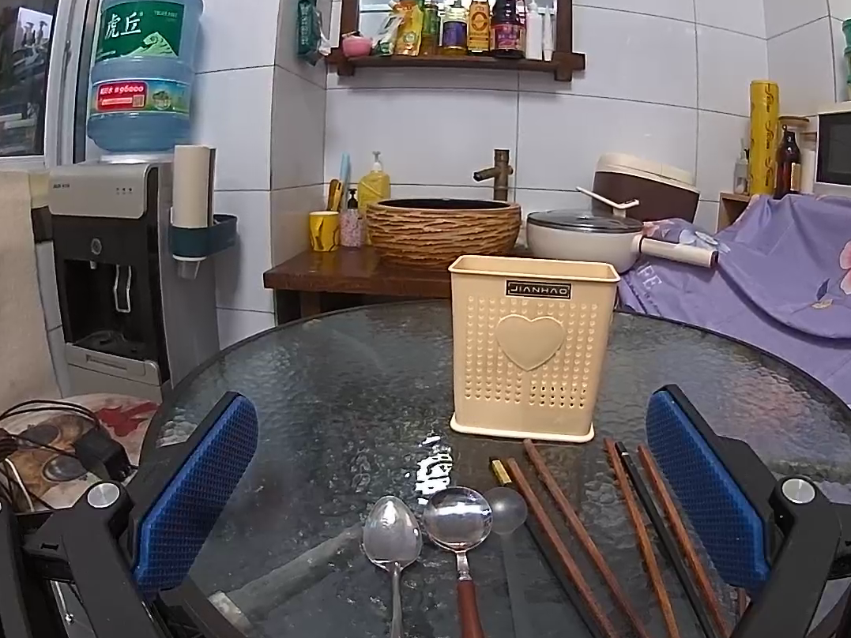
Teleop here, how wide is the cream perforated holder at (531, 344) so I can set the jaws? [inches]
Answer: approx. 5.1 inches
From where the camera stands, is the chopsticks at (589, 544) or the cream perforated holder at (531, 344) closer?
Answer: the chopsticks
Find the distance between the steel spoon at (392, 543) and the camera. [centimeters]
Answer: approx. 26.1 centimeters
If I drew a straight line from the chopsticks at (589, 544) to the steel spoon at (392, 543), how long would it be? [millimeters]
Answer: approx. 129 millimeters
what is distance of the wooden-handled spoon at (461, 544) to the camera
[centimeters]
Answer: approx. 27.2 centimeters
